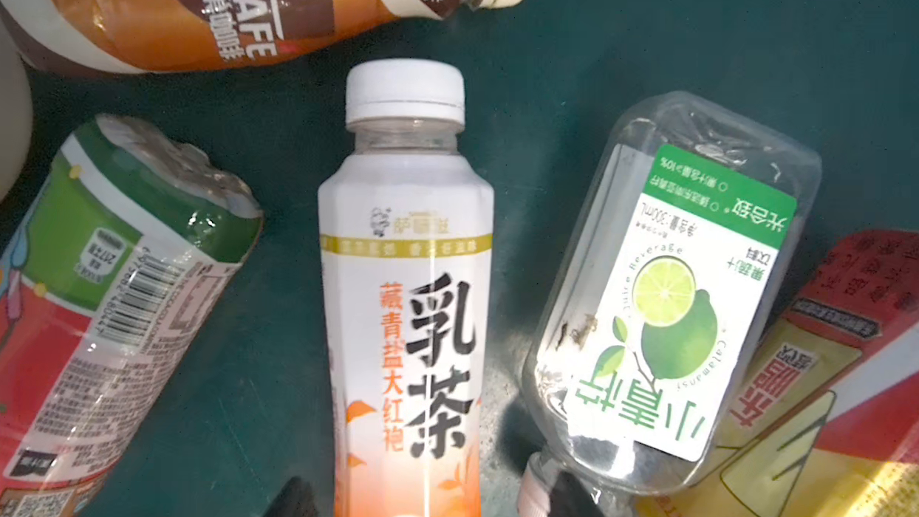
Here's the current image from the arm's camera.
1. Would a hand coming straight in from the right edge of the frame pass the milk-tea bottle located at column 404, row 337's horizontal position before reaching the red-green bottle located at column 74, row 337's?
yes
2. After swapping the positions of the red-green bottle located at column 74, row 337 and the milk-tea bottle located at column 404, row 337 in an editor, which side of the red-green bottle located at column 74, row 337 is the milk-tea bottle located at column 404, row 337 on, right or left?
left
